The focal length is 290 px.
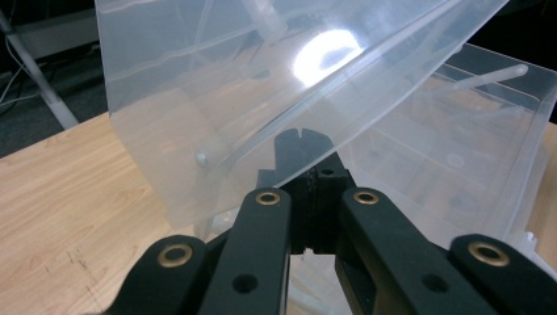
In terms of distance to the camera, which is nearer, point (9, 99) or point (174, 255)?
point (174, 255)

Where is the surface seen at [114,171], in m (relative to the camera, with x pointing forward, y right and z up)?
(0.374, -0.215, -0.018)

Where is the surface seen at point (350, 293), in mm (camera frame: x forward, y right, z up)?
(75, 19, -36)

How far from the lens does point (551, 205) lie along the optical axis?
14.25 inches

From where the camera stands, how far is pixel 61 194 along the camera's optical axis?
34.5cm

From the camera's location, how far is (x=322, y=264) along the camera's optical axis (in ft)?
0.964

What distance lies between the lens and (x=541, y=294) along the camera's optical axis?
0.159ft

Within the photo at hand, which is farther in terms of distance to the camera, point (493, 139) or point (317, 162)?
point (493, 139)

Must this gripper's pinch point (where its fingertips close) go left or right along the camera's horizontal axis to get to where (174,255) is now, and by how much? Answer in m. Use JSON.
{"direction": "left", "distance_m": 0.032}

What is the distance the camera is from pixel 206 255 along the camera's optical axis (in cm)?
6.2

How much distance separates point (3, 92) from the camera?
146.8 centimetres

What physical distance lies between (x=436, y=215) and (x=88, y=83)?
6.168 feet

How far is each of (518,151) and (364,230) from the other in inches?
18.53

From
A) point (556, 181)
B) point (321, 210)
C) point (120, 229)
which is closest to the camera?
point (321, 210)

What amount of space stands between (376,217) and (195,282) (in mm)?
44

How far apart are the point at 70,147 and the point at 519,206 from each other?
60.1 centimetres

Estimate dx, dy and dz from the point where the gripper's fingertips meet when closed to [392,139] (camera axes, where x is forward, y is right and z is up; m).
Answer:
(0.294, 0.152, 0.027)

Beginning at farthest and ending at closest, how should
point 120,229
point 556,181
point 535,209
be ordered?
1. point 556,181
2. point 535,209
3. point 120,229

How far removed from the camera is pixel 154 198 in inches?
13.62

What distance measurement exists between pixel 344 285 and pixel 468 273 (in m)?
0.033

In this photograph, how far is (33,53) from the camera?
1.307 m

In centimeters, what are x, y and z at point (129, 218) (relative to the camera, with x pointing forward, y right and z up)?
(32.6, -17.2, -7.0)

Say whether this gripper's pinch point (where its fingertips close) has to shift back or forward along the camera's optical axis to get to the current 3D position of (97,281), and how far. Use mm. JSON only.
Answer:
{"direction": "forward", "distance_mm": 166}

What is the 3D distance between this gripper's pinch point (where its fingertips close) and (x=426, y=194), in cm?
30.3

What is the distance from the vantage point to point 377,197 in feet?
0.256
